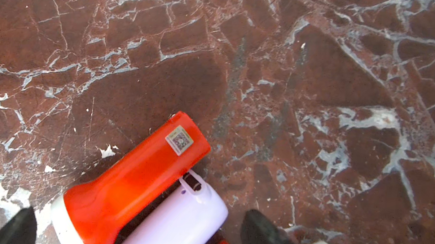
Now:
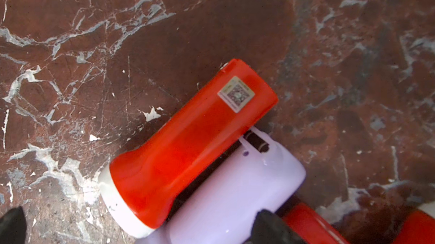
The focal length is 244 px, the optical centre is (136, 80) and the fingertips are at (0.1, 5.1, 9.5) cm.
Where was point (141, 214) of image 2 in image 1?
[88, 243]
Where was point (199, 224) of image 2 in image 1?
out of view
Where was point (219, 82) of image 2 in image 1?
[167, 128]
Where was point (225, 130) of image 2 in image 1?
[168, 169]
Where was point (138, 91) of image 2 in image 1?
[98, 129]
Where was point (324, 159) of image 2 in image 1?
[244, 204]
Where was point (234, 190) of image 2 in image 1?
[171, 224]
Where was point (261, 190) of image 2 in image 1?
[193, 225]
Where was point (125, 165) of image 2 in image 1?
[79, 194]
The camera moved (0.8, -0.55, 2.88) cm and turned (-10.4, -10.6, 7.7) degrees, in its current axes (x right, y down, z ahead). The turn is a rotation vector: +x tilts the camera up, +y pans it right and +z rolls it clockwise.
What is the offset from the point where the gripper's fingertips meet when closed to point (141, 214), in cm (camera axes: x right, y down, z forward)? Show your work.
In image 1: (88, 243)
Lens distortion: small
With the camera's turn undone = (88, 243) rotated by (10.4, 10.6, -7.7) degrees = (153, 185)
Shift in y = 185 − 214 = -29 px
Pixels from centre = 185 − 80 = 105 px
Depth = (focal length × move down − pixels from centre × move ahead) ÷ shift = (244 × (-0.55) − 105 × 2.88) ÷ (-29) = (-134.2 − 302.4) ÷ (-29) = -436.6 ÷ (-29) = 15.1 cm
Right of the camera ≈ 0.3 cm
Down from the camera ≈ 7.8 cm
Offset = (right, down, depth) − fingertips = (0.3, 7.8, 15.1) − (0.1, 5.1, 9.5) = (0.2, 2.7, 5.6) cm
Between the fingers? no
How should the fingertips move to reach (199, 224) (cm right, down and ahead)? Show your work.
In image 1: out of view, so can't triangulate
Depth by eye ≈ 15.0 cm
Right of the camera ≈ 3.9 cm
Down from the camera ≈ 8.3 cm
Offset = (right, down, depth) − fingertips = (3.9, 8.3, 15.0) − (0.1, 5.1, 9.5) = (3.8, 3.2, 5.5) cm
Between the fingers? no
